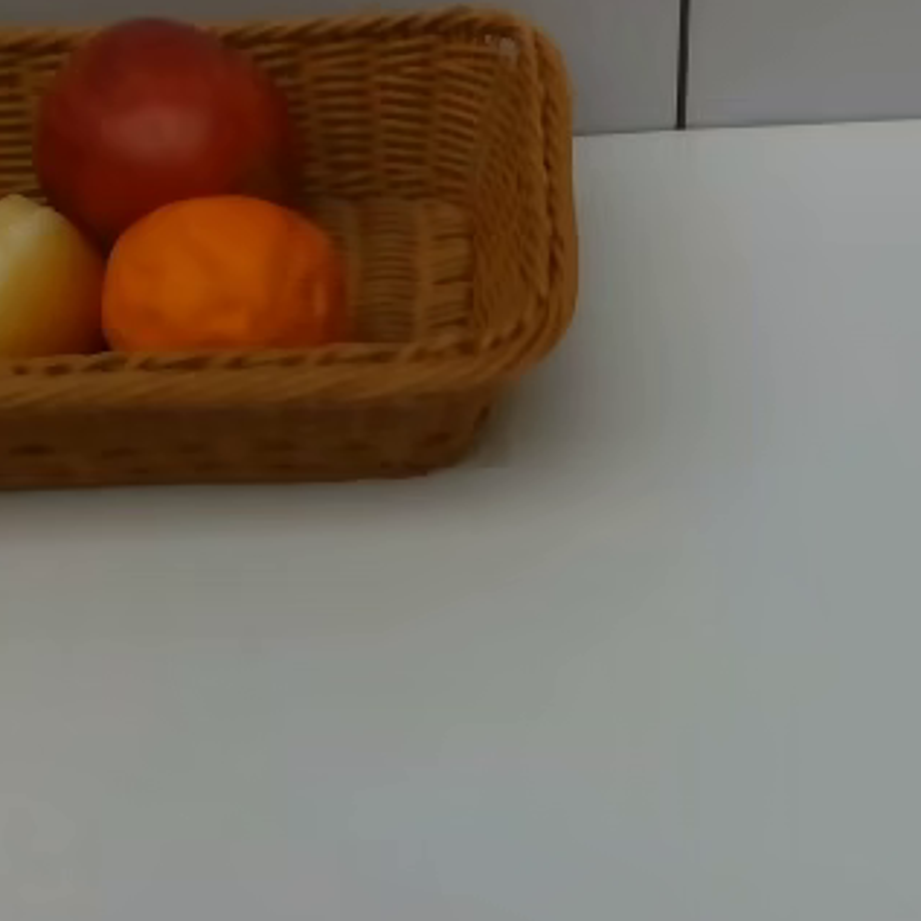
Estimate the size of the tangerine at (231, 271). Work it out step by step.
Physical size: about 6.8 cm
Edges: (104, 275), (343, 269)
Apparent size = sqrt((343 - 104)^2 + (275 - 269)^2) = 239 px
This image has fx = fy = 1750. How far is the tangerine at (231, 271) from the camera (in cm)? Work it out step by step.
Distance = focal length * physical size / apparent size = 1750 * 6.8 / 239 = 49.8 cm
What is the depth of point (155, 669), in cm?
50.2
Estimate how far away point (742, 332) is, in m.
0.587
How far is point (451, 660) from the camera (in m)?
0.496
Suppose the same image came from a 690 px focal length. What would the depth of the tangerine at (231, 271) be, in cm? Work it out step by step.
Distance = focal length * physical size / apparent size = 690 * 6.8 / 239 = 19.6 cm
